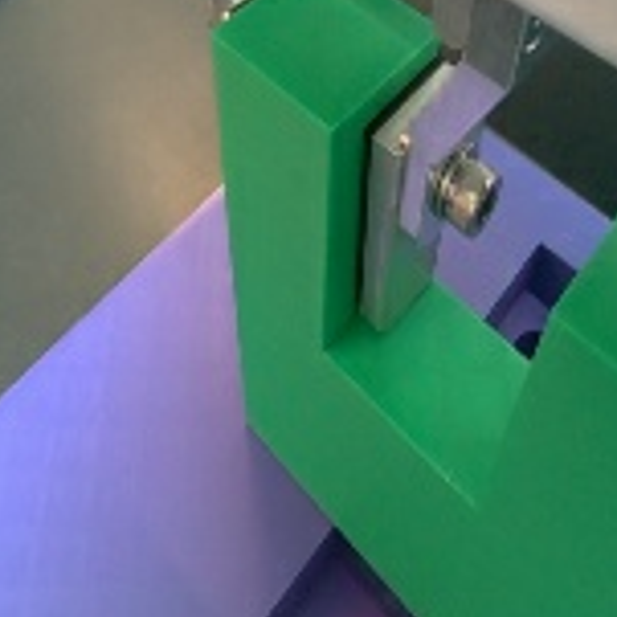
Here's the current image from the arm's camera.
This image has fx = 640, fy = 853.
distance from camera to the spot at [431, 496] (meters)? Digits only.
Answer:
0.138
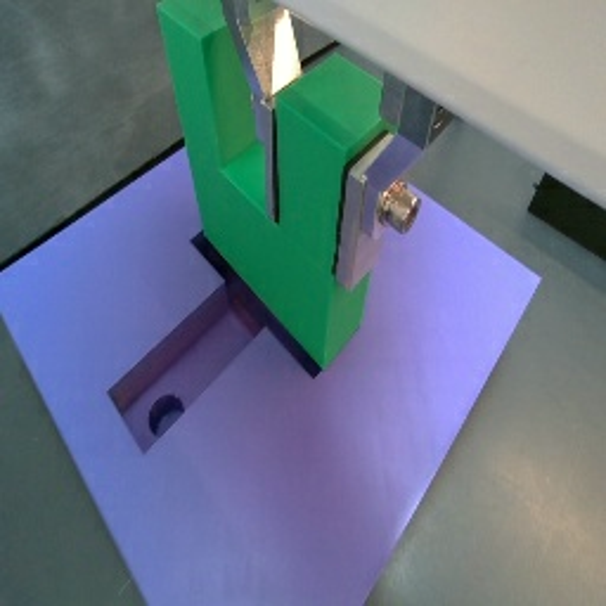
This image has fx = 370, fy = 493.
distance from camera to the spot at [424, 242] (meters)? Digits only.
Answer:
0.229
